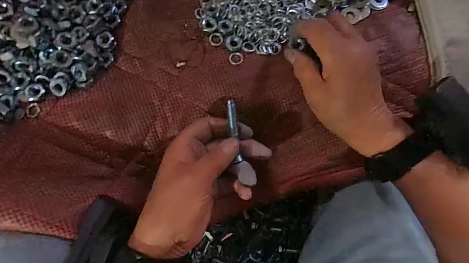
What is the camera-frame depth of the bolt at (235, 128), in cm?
25.0
